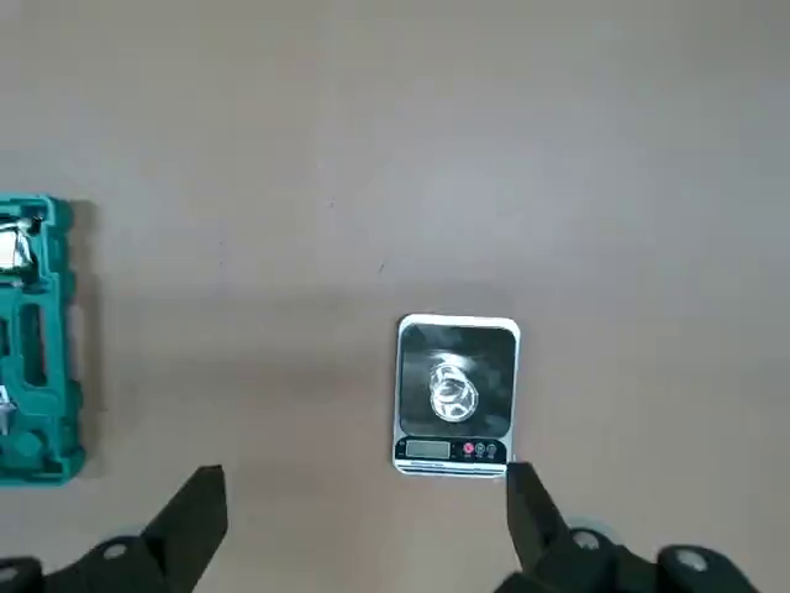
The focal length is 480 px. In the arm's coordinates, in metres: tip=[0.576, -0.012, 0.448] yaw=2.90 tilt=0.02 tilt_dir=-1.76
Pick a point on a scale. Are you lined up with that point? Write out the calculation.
Scale: pixel (457, 370)
Where the gripper would land: (391, 309)
Gap right in the picture ≈ 0.078 m
Gap up in the picture ≈ -0.071 m
Picture right, in the arm's axes = (cos(yaw), sin(yaw)) = (cos(2.90), sin(2.90)) = (-0.971, 0.239)
Picture up, in the arm's axes = (-sin(yaw), cos(yaw)) = (-0.239, -0.971)
Move = gap right · picture right + gap up · picture up = 0.078 · (-0.971, 0.239) + (-0.071) · (-0.239, -0.971) = (-0.059, 0.088) m
Target = tip + move = (0.576, -0.012) + (-0.059, 0.088) = (0.517, 0.076) m
Length of the move = √((-0.059)² + 0.088²) = 0.106 m
Lined up (within 0.02 m)? 0.106 ≥ 0.02, so no
